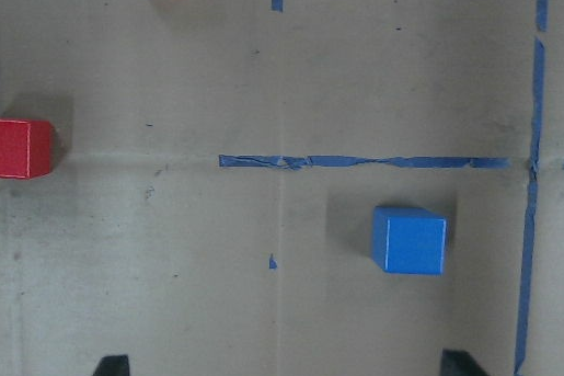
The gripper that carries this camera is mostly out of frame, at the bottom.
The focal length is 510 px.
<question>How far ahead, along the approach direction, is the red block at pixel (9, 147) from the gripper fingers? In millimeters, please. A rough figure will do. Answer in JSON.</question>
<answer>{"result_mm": 270}</answer>
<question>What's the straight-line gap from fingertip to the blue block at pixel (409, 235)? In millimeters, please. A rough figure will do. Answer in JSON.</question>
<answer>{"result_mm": 294}</answer>
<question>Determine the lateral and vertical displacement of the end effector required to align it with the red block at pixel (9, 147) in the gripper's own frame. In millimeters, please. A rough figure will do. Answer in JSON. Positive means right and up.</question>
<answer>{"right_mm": -208, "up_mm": 56}</answer>
